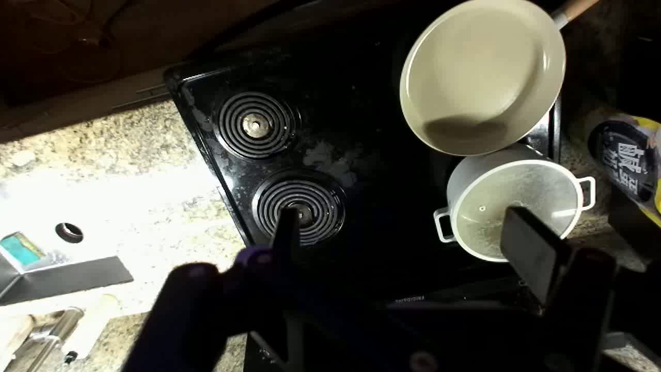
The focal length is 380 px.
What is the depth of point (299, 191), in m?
0.88
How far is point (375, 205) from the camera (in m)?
0.91
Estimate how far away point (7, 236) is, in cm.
122.7
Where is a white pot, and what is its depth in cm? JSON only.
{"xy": [510, 177], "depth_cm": 74.3}
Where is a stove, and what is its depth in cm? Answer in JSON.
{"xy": [311, 146], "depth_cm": 82.8}
